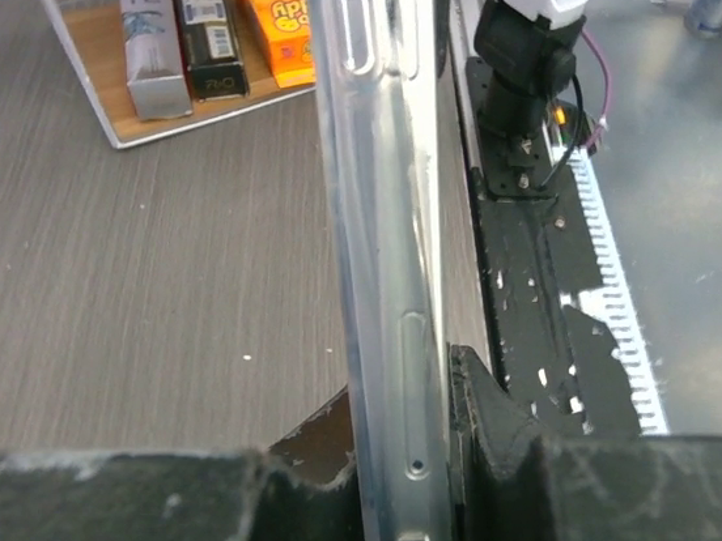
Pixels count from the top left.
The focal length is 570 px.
Q1. Estimate how far from the lens the point at [489, 110] is. Tell me briefly.
A1. Its depth is about 56.1 centimetres.

Q2. Estimate depth: the point at [275, 301]. Tell me briefly.
A2. 47.5 centimetres or so.

Q3. From the camera, how far is the point at [587, 255]? Tell me briefly.
A3. I'd say 50.2 centimetres.

